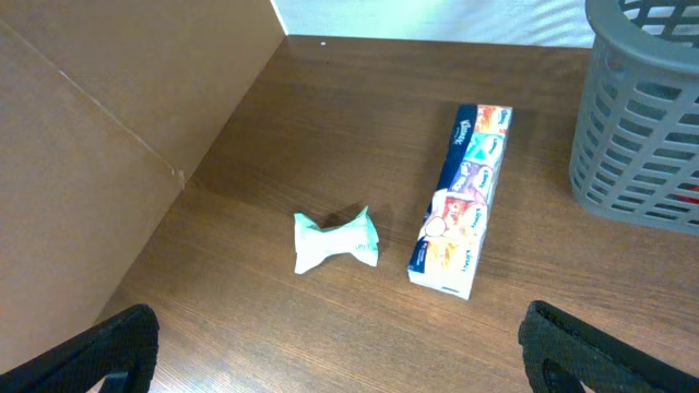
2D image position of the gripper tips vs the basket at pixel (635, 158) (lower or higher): Lower.
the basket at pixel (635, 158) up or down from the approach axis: Down.
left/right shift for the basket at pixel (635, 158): Right: 25.0 centimeters.
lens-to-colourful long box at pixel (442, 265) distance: 40.5 centimeters.
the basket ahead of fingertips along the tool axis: 22.1 centimeters.
